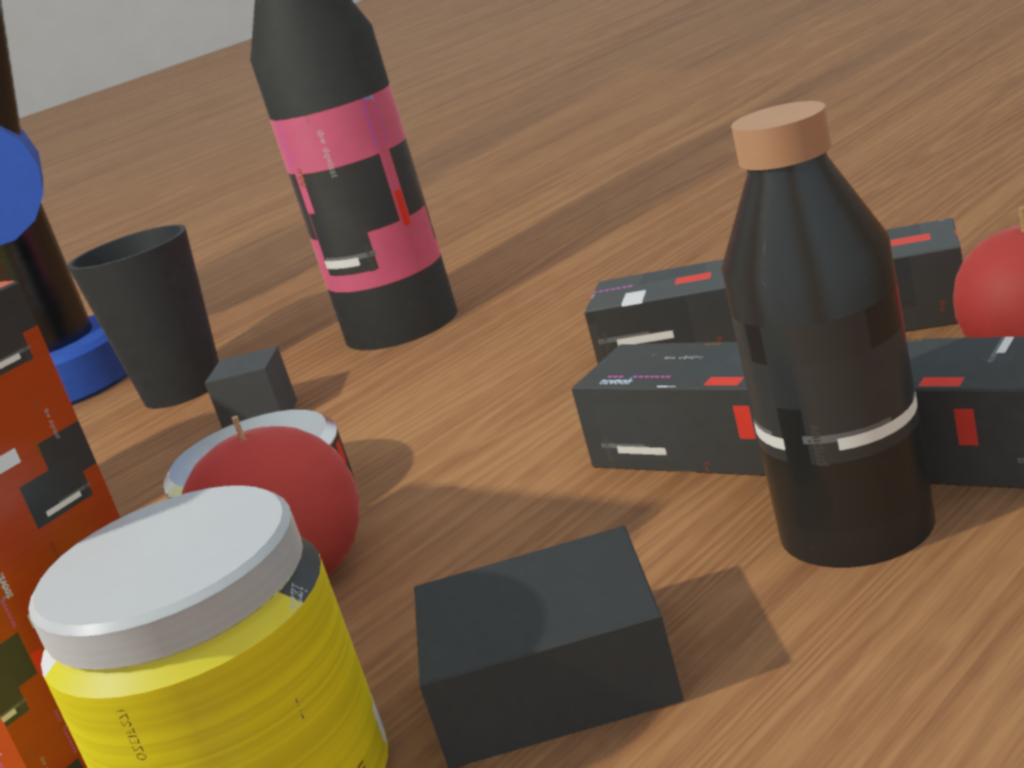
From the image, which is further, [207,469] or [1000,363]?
[207,469]

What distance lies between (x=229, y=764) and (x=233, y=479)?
6.44 inches

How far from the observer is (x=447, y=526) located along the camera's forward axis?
55.3 cm

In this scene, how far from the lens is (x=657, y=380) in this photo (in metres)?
0.534

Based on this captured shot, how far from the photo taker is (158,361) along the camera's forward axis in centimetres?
79.1

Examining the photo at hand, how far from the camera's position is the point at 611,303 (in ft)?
2.111

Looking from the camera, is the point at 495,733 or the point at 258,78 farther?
the point at 258,78

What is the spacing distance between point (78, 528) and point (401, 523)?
0.562 feet

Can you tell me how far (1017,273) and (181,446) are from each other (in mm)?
458

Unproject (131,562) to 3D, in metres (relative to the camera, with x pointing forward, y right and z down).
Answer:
(0.373, -0.111, 0.052)

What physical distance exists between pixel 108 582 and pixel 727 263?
8.63 inches

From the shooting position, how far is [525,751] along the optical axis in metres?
0.398

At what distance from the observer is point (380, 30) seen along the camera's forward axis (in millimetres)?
2899

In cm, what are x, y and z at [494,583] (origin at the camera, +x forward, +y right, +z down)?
(43.1, -0.6, 6.7)

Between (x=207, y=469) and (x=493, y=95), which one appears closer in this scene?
(x=207, y=469)

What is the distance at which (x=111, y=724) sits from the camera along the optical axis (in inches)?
13.79

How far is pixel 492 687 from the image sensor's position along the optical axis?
1.280 ft
